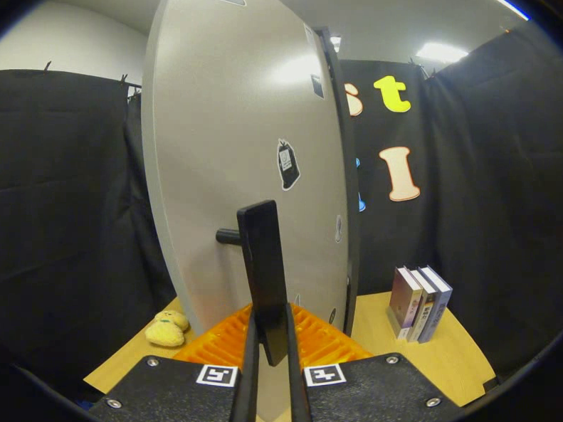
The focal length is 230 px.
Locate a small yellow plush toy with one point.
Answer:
[167,329]

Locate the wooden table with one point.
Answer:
(457, 361)

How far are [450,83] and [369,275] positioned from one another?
4.441 feet

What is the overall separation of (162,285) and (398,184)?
4.575 ft

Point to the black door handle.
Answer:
(262,262)

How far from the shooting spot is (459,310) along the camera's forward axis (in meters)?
0.810

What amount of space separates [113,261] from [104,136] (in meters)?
0.726

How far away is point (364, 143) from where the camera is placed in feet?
3.925

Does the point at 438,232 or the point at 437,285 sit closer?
the point at 437,285

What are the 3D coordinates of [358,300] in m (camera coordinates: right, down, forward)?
(0.311, 0.415, 0.843)

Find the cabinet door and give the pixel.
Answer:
(235, 154)

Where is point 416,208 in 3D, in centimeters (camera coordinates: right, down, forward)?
(73.1, -1.5, 112.1)

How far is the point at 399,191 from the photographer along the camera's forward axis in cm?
114.5

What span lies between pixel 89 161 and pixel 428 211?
5.782 feet

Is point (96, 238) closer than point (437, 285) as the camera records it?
No

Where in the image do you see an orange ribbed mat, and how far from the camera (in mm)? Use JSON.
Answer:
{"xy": [228, 344], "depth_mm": 97}

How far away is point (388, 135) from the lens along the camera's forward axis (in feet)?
3.832

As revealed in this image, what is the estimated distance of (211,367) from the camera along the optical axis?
6.8 centimetres

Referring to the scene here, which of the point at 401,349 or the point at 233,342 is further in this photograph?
the point at 401,349

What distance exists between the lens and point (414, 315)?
0.521 metres

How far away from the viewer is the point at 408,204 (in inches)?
44.58

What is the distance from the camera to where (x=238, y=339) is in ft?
0.338
